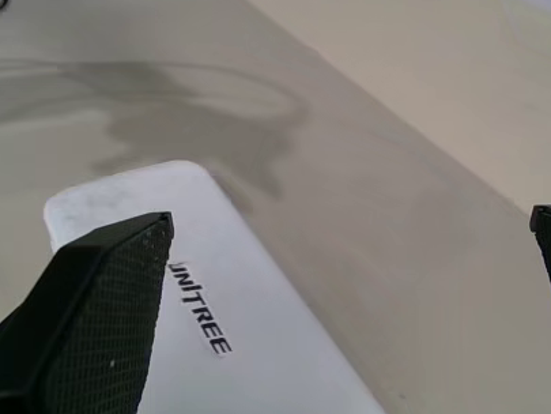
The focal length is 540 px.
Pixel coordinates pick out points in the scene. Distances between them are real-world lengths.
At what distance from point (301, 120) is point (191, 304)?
0.213m

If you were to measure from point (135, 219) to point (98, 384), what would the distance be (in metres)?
0.035

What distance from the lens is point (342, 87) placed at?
475mm

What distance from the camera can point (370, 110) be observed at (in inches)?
17.72

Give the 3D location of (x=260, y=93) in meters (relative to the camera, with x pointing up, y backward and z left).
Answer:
(0.095, -0.450, 0.012)

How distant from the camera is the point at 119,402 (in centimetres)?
7.8

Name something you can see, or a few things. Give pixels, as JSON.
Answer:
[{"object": "case", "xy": [251, 388]}]

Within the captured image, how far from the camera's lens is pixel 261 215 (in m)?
0.324

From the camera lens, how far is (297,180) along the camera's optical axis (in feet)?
1.183

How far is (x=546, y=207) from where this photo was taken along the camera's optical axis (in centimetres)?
9.4

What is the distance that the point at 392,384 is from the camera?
0.764ft

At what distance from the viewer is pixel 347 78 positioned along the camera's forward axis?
49.1cm

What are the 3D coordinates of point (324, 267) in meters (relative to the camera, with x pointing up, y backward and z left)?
(-0.033, -0.292, -0.027)
